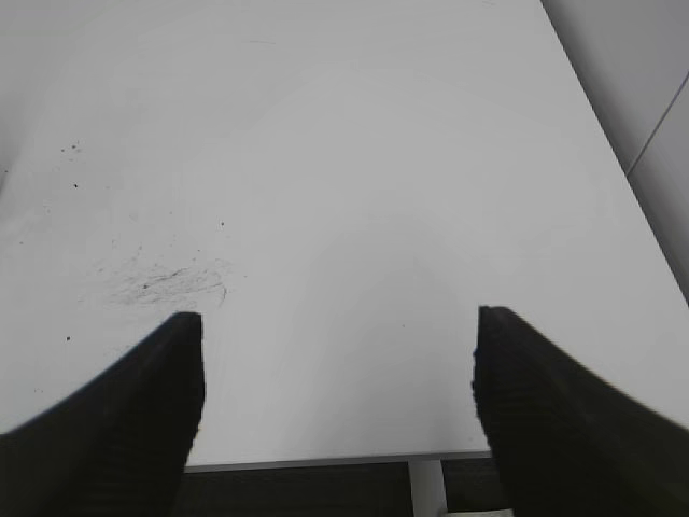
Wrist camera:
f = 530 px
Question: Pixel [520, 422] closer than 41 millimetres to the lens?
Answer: No

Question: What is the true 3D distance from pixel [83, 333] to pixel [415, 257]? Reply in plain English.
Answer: The distance of pixel [83, 333] from pixel [415, 257] is about 25.2 centimetres.

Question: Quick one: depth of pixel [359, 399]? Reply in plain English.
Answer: The camera sees pixel [359, 399] at a depth of 35.5 centimetres.

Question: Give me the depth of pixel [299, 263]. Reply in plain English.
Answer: Pixel [299, 263] has a depth from the camera of 41.8 centimetres.

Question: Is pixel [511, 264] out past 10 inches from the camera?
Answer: Yes

